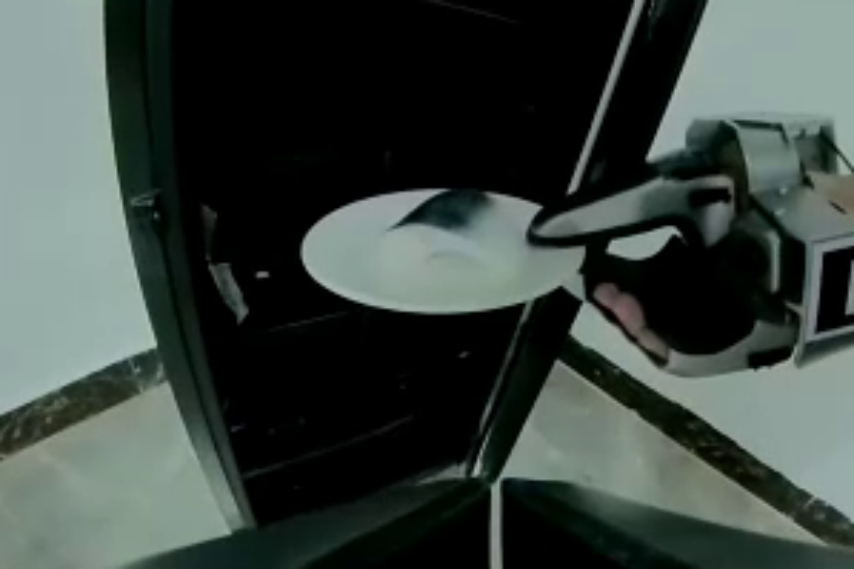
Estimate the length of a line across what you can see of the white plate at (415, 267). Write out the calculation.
Real size: about 14.5 cm
Edges: (304, 251), (581, 251)
Apparent size = 581 - 304 = 277 px
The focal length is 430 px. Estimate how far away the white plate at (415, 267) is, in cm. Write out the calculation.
Depth = focal length * real size / apparent size = 430 * 14.5 / 277 = 22.5 cm
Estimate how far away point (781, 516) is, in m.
0.752
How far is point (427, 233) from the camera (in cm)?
22.0
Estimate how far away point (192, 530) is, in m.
0.481
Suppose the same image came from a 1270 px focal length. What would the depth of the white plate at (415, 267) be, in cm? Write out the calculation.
Depth = focal length * real size / apparent size = 1270 * 14.5 / 277 = 66.5 cm
